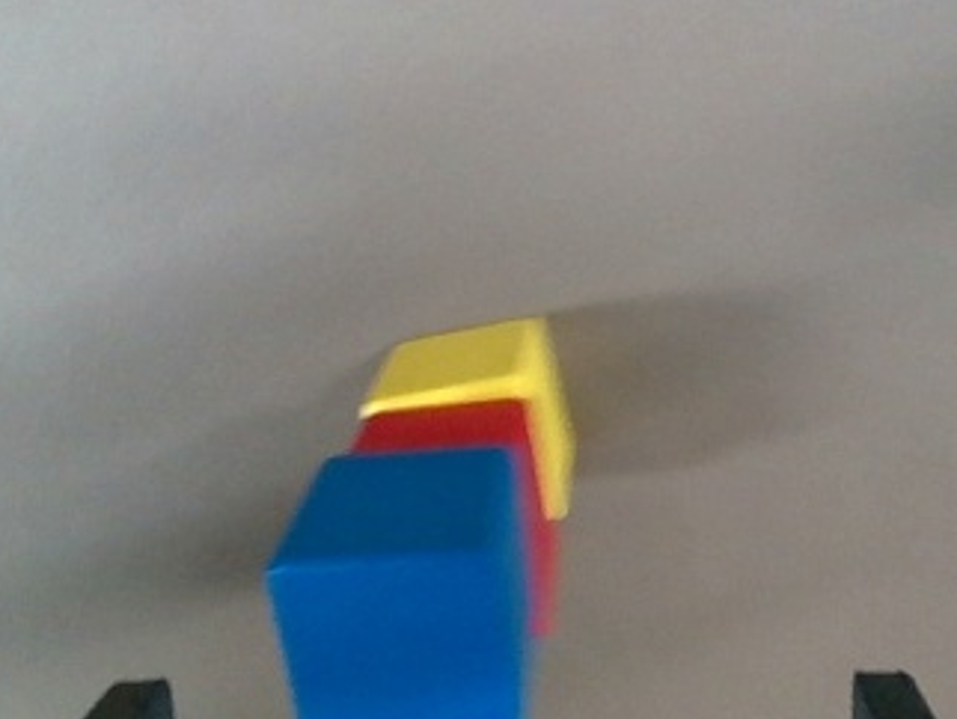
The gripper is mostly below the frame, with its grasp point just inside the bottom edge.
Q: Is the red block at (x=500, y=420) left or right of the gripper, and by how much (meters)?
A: 0.013 m to the left or so.
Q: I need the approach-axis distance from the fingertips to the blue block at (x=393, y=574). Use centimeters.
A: Approximately 8.3 cm.
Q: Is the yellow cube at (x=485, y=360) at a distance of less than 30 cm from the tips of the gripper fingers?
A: Yes
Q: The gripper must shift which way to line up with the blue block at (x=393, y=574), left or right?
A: Left!
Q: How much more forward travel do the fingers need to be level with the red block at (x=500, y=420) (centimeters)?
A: The red block at (x=500, y=420): 15.8 cm.
